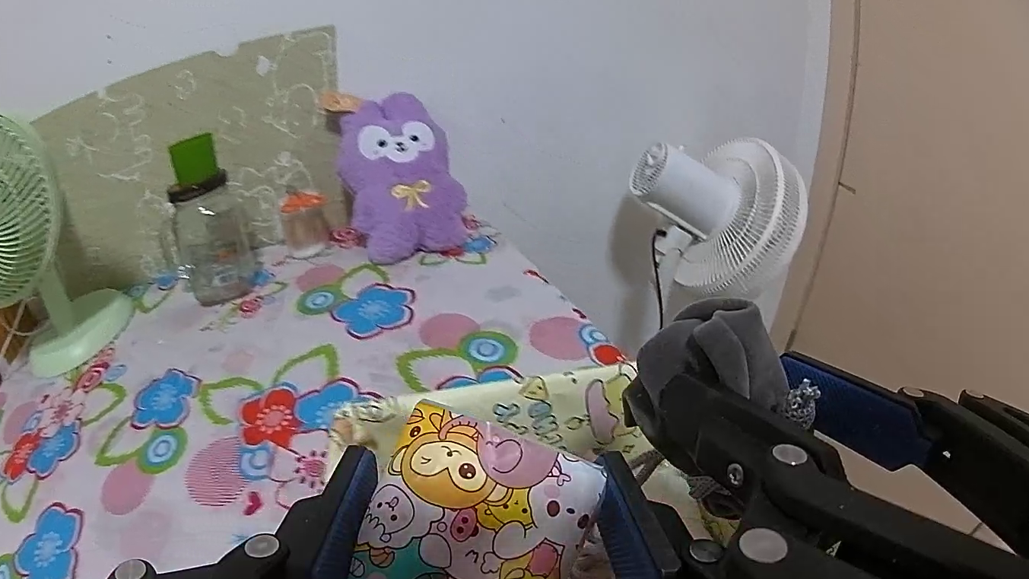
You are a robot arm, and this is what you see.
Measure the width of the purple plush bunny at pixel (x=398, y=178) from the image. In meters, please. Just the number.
0.120

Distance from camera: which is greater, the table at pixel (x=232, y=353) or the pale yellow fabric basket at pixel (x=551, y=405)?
table

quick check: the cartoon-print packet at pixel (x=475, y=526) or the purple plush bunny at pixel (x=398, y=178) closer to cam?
cartoon-print packet

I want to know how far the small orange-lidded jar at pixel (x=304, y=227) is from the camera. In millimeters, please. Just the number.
528

